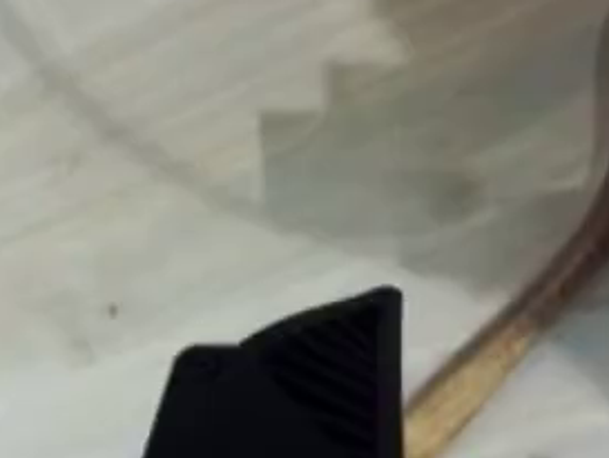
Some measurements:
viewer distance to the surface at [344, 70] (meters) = 0.221
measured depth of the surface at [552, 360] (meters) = 0.259
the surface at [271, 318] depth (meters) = 0.266
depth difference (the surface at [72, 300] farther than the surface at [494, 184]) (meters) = 0.044
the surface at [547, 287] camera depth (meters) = 0.240
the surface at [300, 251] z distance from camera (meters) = 0.251
